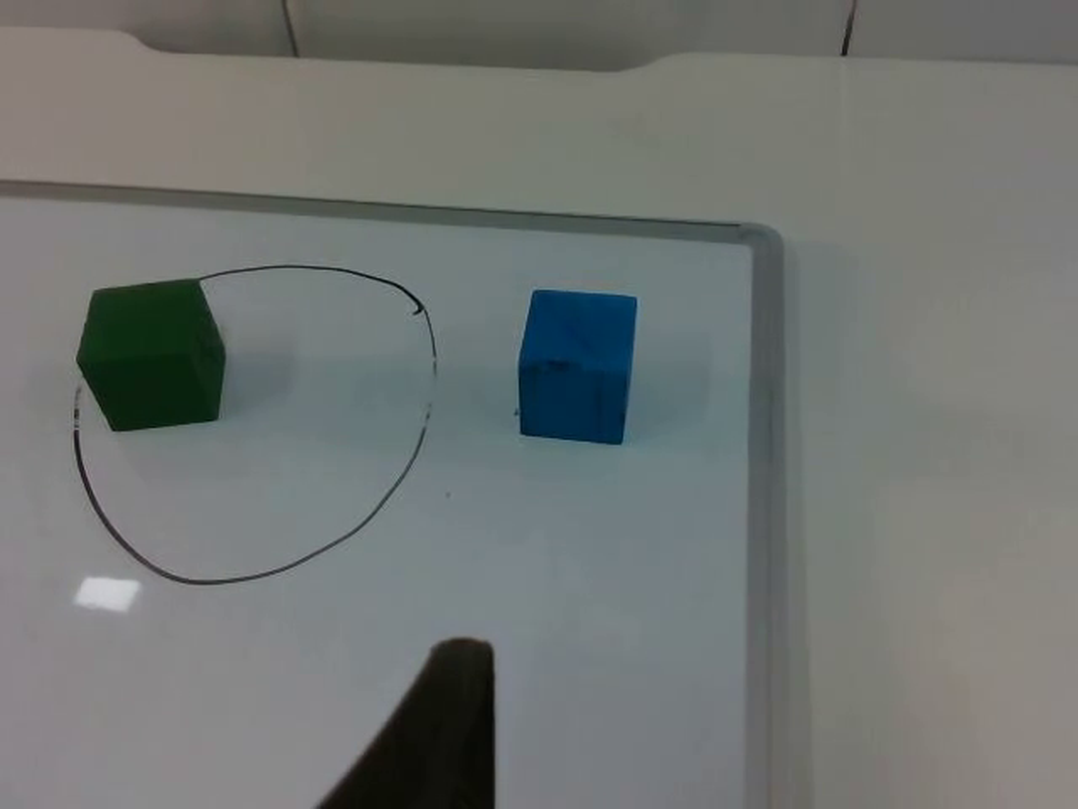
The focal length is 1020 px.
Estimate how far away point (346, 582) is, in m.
0.433
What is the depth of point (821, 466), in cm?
47.0
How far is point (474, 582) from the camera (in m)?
0.430
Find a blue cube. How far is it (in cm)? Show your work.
Location: (576, 364)
Edge pixels: (568, 438), (582, 294)
Size in the image = √((582 − 568)² + (438 − 294)²) = 145 px
Physical size ≈ 6.7 cm
Depth = focal length × physical size ÷ size in the image = 1020 × 6.7 ÷ 145 = 47.1 cm
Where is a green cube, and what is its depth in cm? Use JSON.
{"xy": [152, 354], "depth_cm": 45.7}
